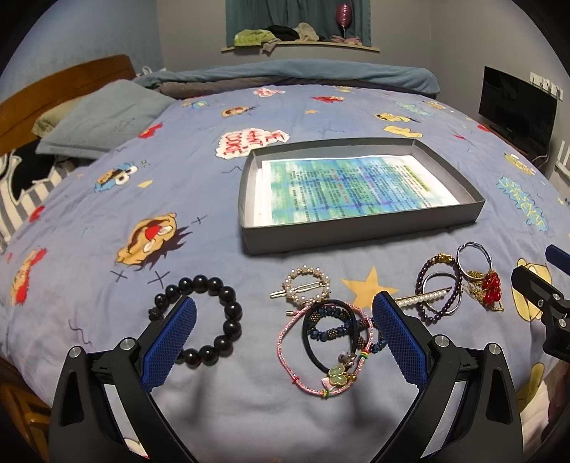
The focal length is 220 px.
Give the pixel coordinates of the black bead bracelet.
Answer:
[213,316]

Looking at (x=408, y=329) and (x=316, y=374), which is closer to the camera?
(x=408, y=329)

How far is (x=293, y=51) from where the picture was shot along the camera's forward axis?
1613 mm

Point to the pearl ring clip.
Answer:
[306, 289]

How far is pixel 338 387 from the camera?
0.13m

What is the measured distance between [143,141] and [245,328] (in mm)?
599

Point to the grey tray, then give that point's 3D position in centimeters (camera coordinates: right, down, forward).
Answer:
[356,236], at (6.9, 0.1, 20.3)

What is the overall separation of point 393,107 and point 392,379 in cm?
83.1

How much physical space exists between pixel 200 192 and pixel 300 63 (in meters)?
1.08

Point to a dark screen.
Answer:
[516, 106]

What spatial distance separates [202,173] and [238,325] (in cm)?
26.9

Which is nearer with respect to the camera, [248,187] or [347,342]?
[347,342]

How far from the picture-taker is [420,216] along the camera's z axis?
0.625ft

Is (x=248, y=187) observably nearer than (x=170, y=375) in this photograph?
No

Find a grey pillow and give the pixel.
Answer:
[103,124]

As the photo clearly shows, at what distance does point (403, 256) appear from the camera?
0.19 metres

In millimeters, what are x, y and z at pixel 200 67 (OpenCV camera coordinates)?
(-867, -1730, 1645)

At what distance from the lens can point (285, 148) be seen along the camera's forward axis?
0.33 m

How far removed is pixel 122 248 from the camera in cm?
22.8

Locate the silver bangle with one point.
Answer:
(476,258)

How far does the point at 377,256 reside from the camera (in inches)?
7.79

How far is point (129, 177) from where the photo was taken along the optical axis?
36.0 cm

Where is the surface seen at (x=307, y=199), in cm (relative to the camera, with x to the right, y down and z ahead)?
(2.9, -4.4, 26.9)
